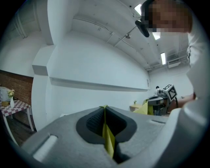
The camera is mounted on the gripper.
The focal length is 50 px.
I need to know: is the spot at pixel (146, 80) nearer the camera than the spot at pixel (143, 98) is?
Nope.

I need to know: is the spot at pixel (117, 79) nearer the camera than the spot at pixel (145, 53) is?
Yep.

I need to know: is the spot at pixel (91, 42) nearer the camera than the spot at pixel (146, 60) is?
Yep.

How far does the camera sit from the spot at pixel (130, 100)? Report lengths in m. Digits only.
1.91

